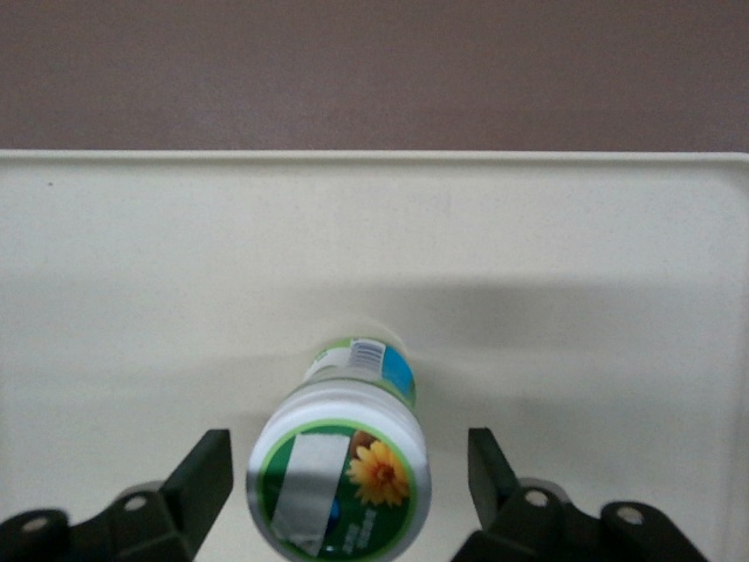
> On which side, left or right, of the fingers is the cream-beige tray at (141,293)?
left
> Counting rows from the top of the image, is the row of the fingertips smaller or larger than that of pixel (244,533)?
Smaller.
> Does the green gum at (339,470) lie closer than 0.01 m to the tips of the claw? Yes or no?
No.
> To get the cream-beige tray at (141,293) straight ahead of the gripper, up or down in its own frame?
up
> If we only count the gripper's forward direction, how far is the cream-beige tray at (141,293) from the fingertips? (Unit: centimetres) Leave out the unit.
6
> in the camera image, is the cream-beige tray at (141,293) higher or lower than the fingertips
Higher.
